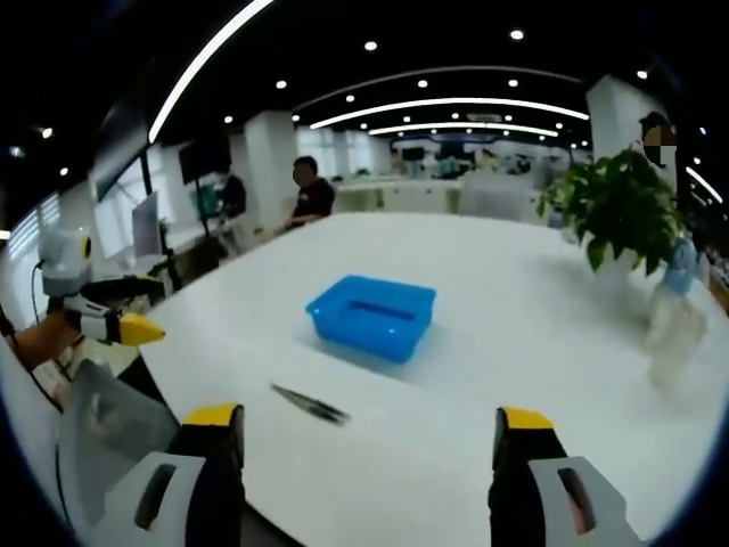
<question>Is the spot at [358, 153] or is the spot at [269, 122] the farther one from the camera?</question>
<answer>The spot at [358, 153].</answer>
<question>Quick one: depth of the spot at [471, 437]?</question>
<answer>20.3 cm.</answer>
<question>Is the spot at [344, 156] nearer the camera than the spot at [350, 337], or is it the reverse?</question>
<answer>The spot at [350, 337].</answer>
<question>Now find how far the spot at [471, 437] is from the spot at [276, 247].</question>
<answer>87.7 cm.</answer>
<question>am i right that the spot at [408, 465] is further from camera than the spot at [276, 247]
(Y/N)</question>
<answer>N.</answer>
